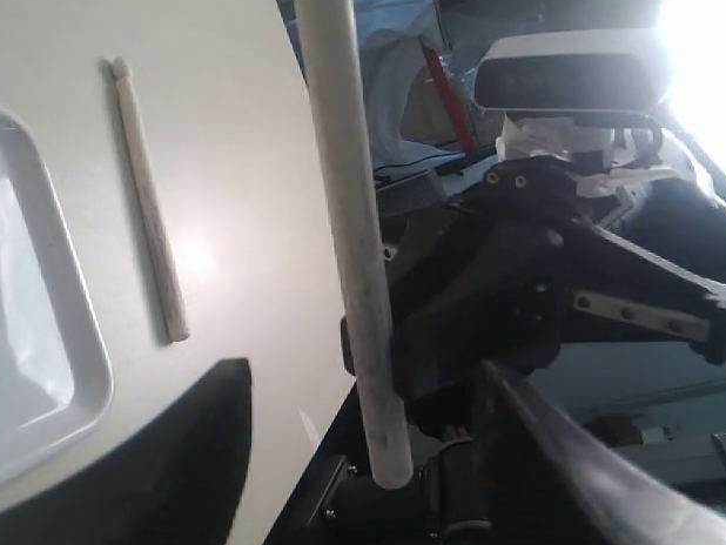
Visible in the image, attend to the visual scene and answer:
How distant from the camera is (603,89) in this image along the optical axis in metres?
0.198

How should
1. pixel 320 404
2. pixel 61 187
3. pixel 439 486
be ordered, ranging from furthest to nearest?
pixel 320 404
pixel 439 486
pixel 61 187

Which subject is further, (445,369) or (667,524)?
(445,369)

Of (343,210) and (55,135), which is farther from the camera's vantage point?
(55,135)

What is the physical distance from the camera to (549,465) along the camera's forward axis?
0.267 ft

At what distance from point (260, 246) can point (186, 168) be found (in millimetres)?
116

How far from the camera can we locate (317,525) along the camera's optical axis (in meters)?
0.495

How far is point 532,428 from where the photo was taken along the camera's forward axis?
0.295 ft

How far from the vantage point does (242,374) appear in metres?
0.108

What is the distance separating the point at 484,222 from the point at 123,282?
286mm

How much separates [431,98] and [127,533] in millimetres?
2352

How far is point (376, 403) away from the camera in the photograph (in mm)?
149

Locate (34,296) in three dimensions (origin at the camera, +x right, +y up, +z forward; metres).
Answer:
(-0.181, -0.013, 0.324)

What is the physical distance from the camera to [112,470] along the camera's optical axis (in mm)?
76

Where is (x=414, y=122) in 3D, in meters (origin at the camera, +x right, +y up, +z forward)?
(0.198, 0.581, 2.219)

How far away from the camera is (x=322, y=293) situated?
700 millimetres

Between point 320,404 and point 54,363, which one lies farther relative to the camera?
point 320,404

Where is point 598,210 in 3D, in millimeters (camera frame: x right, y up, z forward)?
(81, 21, 200)

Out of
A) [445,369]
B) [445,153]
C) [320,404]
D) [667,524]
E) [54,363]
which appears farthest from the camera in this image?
[445,153]

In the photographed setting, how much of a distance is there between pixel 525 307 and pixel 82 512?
0.138 meters

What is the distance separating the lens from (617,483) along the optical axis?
0.076 m

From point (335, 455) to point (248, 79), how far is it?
43.0cm

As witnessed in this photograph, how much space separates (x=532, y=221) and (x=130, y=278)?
304mm
